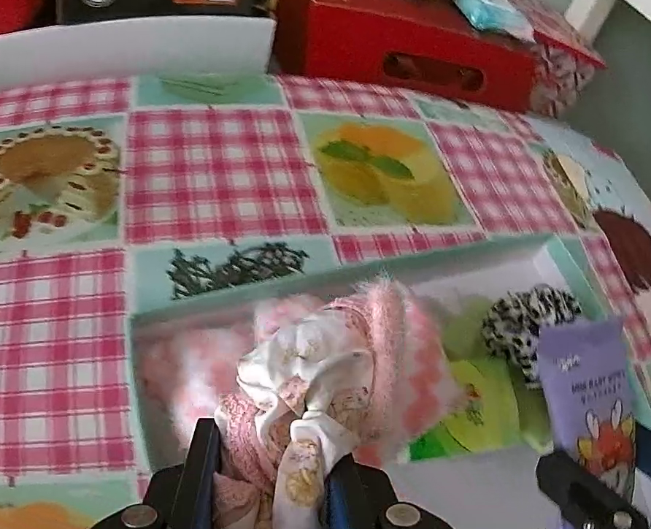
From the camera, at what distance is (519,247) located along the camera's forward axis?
289mm

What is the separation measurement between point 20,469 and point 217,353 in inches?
4.21

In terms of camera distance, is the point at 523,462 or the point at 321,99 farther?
the point at 321,99

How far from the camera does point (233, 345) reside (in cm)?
18.3

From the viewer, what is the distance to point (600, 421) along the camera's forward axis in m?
0.14

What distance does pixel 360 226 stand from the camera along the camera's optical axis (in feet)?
0.92

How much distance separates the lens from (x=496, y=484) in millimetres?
204

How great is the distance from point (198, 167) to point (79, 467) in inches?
7.60

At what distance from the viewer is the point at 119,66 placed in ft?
1.12

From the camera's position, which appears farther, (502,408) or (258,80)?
(258,80)

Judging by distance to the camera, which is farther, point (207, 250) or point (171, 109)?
point (171, 109)

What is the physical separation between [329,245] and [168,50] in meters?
0.24

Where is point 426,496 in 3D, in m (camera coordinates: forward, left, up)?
(0.191, -0.052, -0.109)

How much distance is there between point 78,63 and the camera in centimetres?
32.5

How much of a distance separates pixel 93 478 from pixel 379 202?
236 millimetres

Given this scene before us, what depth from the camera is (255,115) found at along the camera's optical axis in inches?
12.48

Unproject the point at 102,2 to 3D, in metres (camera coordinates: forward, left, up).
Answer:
(0.298, 0.176, 0.229)

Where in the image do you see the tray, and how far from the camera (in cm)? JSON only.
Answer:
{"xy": [343, 278], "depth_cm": 22.5}
